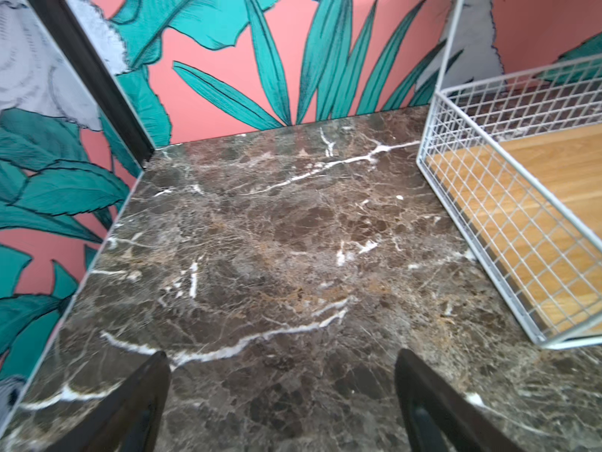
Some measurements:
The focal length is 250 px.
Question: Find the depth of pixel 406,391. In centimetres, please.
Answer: 9.3 centimetres.

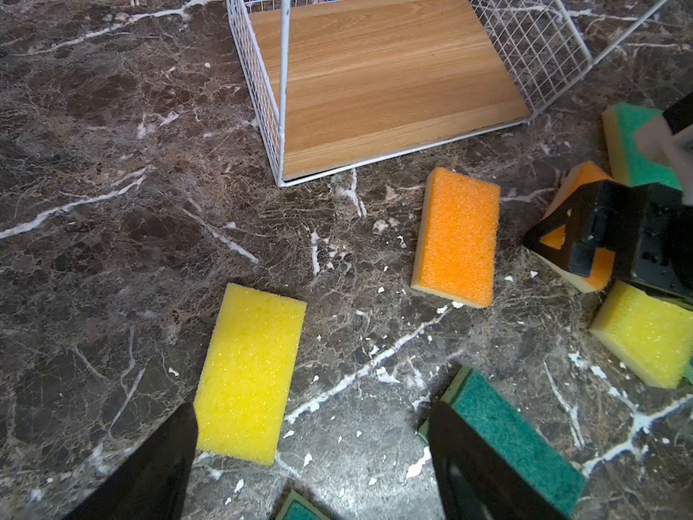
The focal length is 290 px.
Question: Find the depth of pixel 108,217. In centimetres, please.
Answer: 23.9 centimetres.

